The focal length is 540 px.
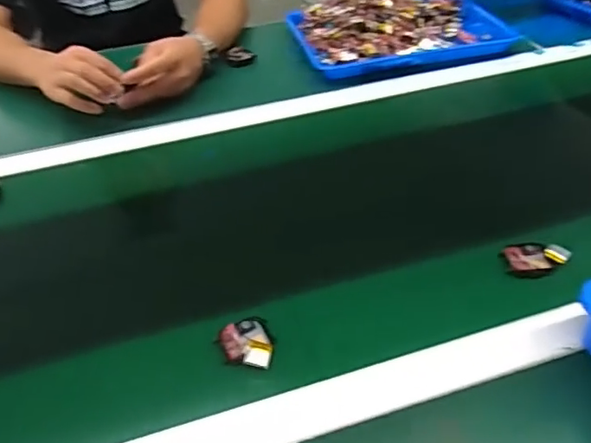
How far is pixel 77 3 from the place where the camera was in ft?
3.35

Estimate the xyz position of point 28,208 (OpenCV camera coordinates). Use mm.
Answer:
(-333, -17, 680)

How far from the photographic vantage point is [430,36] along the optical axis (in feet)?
2.85

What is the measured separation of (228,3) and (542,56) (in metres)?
0.51

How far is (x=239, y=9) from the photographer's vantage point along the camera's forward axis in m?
0.92

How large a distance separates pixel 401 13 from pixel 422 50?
105 millimetres

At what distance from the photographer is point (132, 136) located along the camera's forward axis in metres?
0.75

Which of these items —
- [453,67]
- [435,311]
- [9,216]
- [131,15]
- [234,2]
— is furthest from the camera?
[131,15]

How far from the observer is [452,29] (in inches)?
35.18

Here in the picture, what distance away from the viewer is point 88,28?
1.06 m

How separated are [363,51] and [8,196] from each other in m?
0.53

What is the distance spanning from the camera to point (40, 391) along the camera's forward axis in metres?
0.45

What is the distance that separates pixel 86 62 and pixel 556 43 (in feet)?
2.32

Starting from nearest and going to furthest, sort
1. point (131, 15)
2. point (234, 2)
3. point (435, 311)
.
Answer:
1. point (435, 311)
2. point (234, 2)
3. point (131, 15)

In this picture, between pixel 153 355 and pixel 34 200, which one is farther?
pixel 34 200

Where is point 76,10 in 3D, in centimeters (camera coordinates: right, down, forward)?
(-41.6, -40.1, 103.4)

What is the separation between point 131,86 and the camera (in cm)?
73.7

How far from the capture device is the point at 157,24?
1105 mm

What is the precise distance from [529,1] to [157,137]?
700mm

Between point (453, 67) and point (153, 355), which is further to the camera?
point (453, 67)

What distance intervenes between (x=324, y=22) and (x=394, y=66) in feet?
0.50

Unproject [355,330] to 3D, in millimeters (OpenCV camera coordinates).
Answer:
(60, 109, 544)

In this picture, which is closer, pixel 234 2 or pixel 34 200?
pixel 34 200
